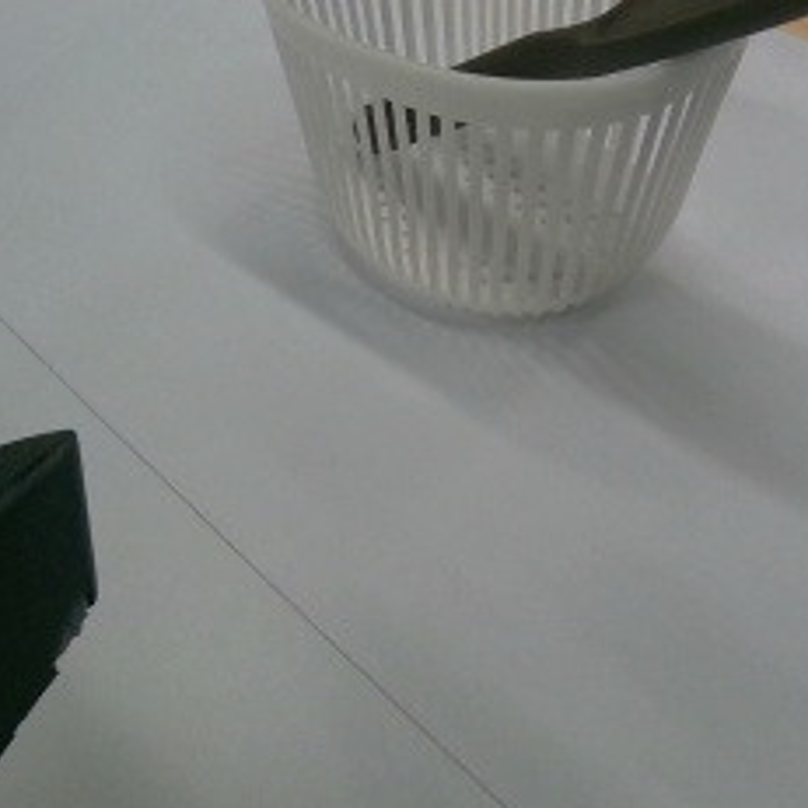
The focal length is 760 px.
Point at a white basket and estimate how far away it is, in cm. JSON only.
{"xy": [505, 211], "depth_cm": 20.5}
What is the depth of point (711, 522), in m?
0.21
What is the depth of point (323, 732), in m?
0.19
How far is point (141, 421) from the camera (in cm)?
24.6
